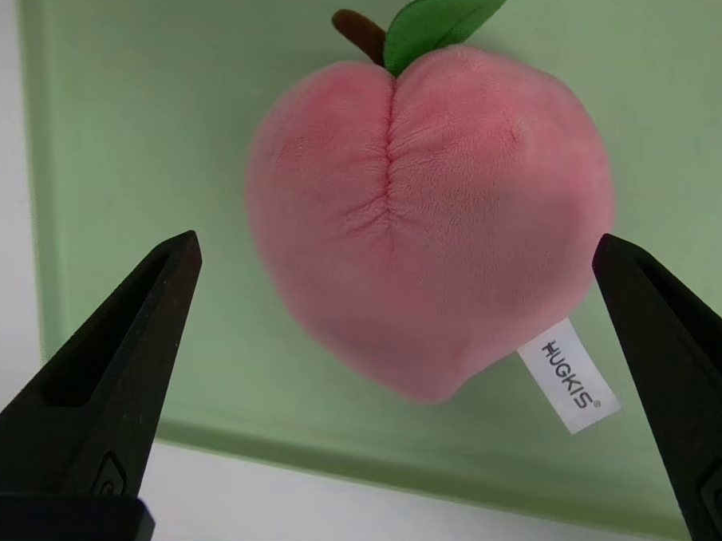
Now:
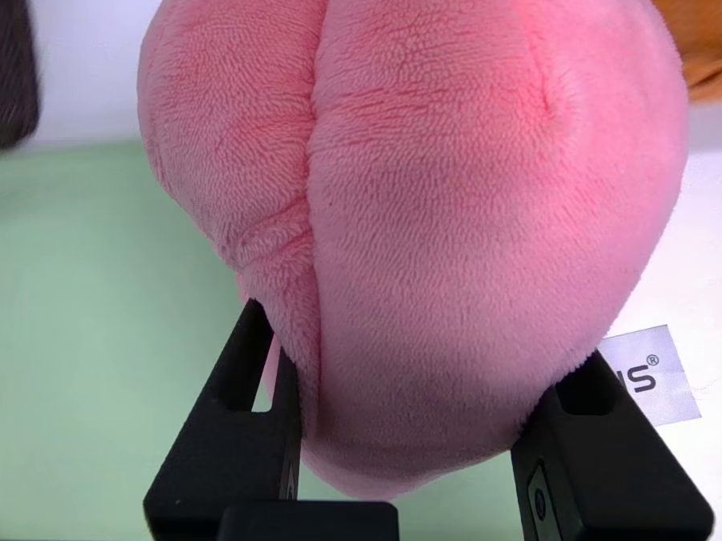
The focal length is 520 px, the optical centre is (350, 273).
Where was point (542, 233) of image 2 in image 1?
moved
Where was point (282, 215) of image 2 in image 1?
moved
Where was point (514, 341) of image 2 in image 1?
moved
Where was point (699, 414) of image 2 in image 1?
out of view
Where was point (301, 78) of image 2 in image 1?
moved
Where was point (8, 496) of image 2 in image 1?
hidden
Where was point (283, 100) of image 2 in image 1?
moved
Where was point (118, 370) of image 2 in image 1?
[237, 218]
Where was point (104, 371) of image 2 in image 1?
[218, 217]
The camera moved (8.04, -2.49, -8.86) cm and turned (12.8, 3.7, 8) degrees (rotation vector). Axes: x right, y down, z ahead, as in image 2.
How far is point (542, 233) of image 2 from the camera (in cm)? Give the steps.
Match in image 1: it moved, so can't triangulate
Depth by eye ≈ 6.8 cm
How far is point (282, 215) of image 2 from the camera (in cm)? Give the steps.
Match in image 1: it moved, so can't triangulate
Depth by eye ≈ 8.2 cm
